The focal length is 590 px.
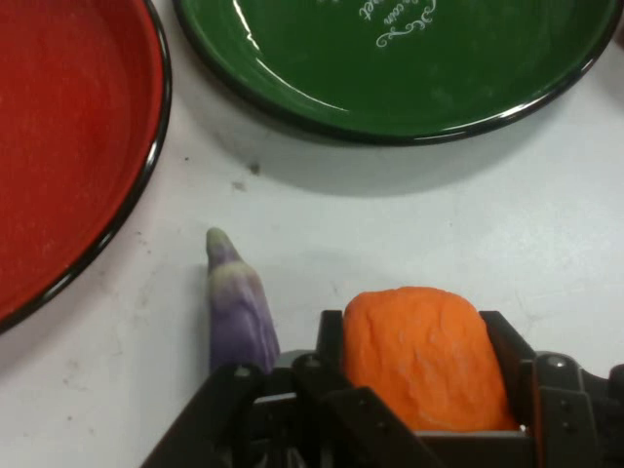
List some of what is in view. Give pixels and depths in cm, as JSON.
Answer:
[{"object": "orange fruit", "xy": [422, 356], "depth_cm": 15.0}, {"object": "purple eggplant", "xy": [237, 308], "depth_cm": 21.5}]

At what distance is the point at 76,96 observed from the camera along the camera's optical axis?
29.3cm

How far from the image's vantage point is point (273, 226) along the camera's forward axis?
0.871ft

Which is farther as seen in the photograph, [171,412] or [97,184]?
[97,184]

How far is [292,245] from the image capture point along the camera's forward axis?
262mm

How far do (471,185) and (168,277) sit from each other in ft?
0.467

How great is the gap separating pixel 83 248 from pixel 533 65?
0.719ft

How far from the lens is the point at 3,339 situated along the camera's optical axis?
25.0 cm

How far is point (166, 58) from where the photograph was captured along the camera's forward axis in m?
0.265

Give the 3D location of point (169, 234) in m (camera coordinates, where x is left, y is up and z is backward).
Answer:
(0.065, -0.001, -0.266)

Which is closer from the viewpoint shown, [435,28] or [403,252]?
[403,252]

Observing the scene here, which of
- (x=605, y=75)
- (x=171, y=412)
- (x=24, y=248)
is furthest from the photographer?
(x=605, y=75)

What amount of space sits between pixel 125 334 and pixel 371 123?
0.139 metres

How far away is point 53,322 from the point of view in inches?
9.92

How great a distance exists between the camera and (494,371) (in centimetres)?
15.0

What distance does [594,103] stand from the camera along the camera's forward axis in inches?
11.26

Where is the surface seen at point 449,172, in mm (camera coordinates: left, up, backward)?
(-63, 28, -273)

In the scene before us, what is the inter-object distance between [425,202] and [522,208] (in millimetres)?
43
